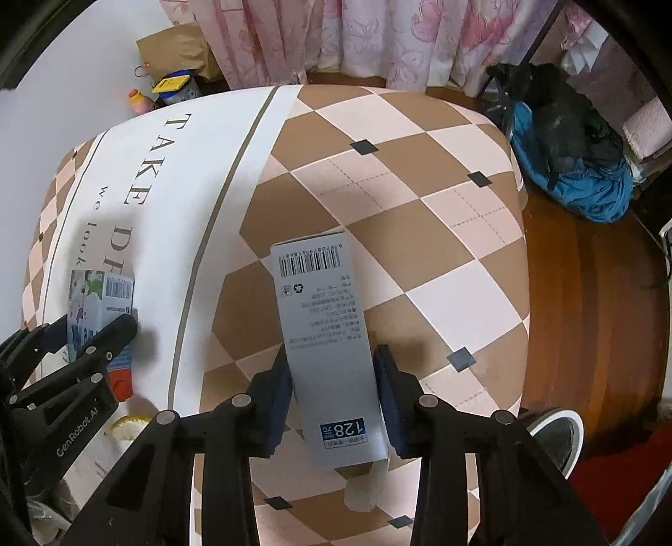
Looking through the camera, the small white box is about 0.099 m away.
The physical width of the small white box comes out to 0.032 m.
